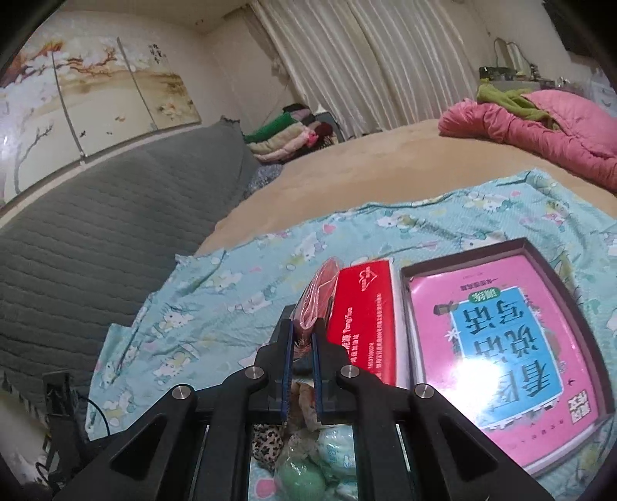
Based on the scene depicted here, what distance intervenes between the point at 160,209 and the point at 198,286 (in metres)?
0.47

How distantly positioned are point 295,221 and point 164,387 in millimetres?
563

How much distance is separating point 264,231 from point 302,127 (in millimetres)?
1410

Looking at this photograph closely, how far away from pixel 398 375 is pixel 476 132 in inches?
41.49

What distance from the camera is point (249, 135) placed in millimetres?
1774

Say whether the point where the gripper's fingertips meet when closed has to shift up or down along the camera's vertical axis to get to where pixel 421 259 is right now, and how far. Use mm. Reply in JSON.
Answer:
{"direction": "up", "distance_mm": 45}

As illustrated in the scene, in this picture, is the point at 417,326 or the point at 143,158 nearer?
the point at 417,326

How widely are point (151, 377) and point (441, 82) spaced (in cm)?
338.6

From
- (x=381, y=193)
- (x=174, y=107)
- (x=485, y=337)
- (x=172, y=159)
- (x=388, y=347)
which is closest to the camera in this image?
(x=388, y=347)

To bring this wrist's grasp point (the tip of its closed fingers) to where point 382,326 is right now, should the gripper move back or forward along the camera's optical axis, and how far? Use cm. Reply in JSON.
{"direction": "forward", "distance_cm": 7.5}

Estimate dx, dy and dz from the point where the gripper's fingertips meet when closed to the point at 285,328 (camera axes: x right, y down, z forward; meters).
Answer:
(-0.010, -0.007, -0.021)

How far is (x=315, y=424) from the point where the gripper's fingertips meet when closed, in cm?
10.3

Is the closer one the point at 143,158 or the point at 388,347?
the point at 388,347

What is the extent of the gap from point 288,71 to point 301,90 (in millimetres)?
290

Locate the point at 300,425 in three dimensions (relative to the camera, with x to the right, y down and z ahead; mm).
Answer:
(-3, 152, 188)

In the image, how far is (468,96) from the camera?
6.021 feet

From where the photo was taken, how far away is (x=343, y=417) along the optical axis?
0.06 meters

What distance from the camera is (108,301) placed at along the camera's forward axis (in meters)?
0.54

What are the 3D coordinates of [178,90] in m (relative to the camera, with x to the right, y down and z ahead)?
(-1.009, -1.394, 1.331)

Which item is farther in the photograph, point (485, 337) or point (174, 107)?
point (174, 107)

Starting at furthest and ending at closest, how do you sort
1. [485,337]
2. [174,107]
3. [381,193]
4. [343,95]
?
[343,95]
[174,107]
[381,193]
[485,337]

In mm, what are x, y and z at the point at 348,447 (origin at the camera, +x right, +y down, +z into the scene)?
(34, 144, 144)

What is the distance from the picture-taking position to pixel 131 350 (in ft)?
1.55

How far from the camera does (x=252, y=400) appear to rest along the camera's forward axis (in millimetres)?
68

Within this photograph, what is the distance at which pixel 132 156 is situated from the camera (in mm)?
771

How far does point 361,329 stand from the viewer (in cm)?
21.3

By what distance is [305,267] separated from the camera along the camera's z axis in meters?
0.51
